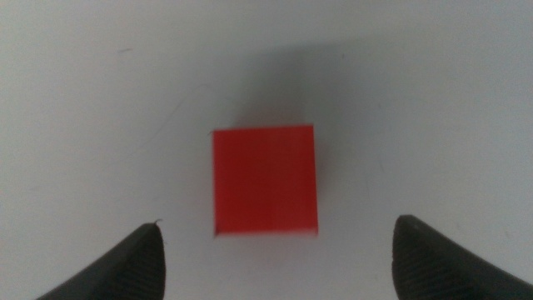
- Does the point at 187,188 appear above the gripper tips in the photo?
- Yes.
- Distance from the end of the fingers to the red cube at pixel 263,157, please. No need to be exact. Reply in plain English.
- The distance separating the red cube at pixel 263,157 from the fingertips is 7 centimetres.
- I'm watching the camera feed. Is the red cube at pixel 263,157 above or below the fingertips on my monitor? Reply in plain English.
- The red cube at pixel 263,157 appears above the fingertips in the shot.
